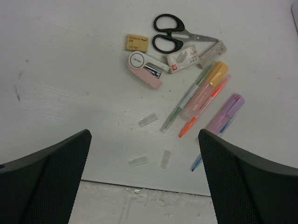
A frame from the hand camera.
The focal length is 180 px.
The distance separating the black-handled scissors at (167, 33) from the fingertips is 8.2 inches.
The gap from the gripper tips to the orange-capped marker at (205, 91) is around 8.1 inches.
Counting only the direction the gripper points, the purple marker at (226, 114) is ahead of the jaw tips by 5.5 inches.
